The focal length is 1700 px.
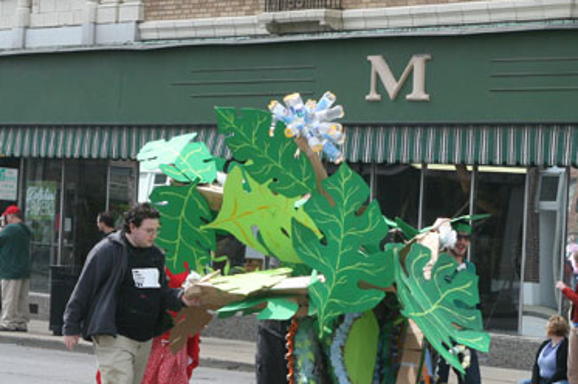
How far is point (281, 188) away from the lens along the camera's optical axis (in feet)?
37.3

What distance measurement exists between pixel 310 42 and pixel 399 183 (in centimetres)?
237

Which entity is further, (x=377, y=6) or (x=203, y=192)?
(x=377, y=6)

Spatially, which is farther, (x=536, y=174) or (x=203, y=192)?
(x=536, y=174)

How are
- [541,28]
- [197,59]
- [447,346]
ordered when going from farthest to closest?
[197,59] > [541,28] > [447,346]

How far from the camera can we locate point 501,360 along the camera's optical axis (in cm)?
2182

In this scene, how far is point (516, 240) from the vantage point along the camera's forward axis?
21904 millimetres

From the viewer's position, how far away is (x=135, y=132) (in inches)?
1045

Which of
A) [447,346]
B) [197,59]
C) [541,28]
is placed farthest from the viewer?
[197,59]

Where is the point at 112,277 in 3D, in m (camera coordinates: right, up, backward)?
(-1.16, -0.57, -11.20)

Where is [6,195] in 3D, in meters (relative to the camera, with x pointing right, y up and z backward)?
(-4.60, -0.06, -27.78)

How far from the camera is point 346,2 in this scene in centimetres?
2392

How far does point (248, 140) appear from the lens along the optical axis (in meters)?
11.3

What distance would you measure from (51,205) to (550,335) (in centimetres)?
1248

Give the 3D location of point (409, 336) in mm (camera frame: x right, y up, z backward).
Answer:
(778, -932, -10924)

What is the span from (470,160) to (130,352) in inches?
450

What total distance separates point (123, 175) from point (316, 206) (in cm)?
1673

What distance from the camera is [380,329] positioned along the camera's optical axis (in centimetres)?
1114

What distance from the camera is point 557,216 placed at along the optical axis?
21450 mm

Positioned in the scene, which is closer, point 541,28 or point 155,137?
point 541,28

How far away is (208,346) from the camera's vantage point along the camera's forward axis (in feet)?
79.0

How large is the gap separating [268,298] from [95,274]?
1.16m

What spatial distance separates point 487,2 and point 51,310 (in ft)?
24.3
